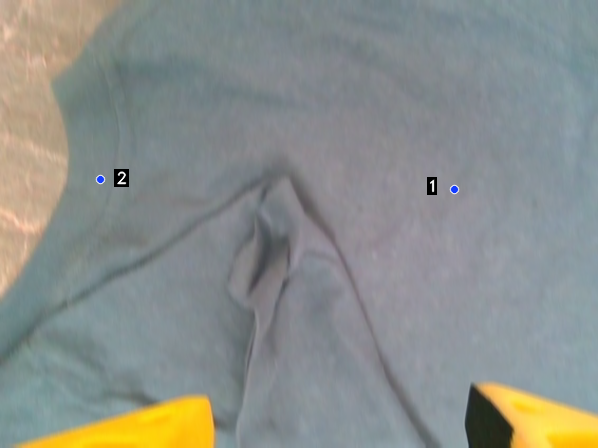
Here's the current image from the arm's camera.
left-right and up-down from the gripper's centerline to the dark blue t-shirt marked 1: 2.2 inches right and 0.4 inches up.
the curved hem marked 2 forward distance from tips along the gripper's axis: 4.1 inches.
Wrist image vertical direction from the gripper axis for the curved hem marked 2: Up.
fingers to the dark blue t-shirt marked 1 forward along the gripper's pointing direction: 5.1 inches.
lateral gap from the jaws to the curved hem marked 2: 4.1 inches left.
